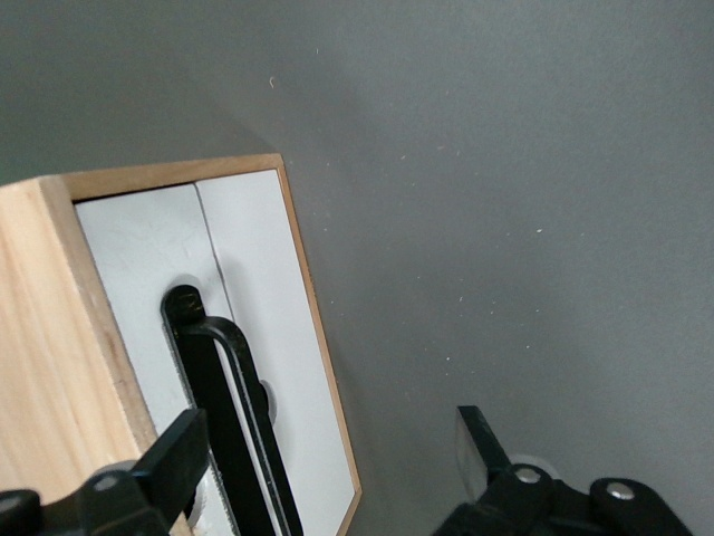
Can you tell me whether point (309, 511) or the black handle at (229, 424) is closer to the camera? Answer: The nearer one is the black handle at (229, 424).
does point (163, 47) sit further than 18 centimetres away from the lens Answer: Yes
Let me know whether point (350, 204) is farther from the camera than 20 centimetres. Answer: Yes
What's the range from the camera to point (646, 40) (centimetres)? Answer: Close to 26.7 centimetres.
